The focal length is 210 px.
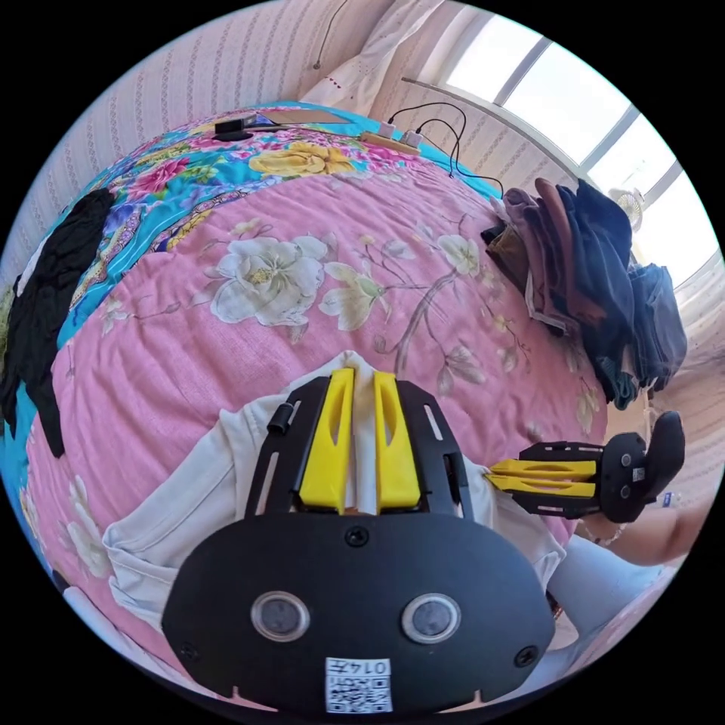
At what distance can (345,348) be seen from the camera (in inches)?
6.85

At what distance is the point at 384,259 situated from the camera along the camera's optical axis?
0.692ft

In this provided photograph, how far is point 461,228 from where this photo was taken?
0.287 m

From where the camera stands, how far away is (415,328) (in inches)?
7.78

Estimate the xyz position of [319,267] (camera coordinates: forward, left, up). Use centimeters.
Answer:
(18.2, 4.5, 9.5)

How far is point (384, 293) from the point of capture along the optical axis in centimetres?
19.6

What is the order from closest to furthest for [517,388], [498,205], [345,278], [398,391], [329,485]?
[329,485]
[398,391]
[345,278]
[517,388]
[498,205]

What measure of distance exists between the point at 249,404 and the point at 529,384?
0.319 meters

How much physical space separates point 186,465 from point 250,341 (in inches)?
4.24

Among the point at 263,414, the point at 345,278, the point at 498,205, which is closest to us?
the point at 263,414

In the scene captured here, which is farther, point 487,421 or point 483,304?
point 483,304

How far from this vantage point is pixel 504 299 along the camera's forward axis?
272 mm

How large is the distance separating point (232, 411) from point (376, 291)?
0.161 m

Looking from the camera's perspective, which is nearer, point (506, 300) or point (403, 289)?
point (403, 289)

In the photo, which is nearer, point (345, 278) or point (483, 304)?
point (345, 278)

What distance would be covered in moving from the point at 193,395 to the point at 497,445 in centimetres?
28.5

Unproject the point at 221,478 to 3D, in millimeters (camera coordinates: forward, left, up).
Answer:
(117, 102, -77)

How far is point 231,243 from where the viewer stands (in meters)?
0.165

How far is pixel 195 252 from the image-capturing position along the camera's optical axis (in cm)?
15.8

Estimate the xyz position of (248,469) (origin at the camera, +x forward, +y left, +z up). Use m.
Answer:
(0.121, 0.079, -0.067)

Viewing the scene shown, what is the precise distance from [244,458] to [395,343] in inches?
5.99

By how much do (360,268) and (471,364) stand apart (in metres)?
0.152

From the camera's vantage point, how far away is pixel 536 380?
0.242 m
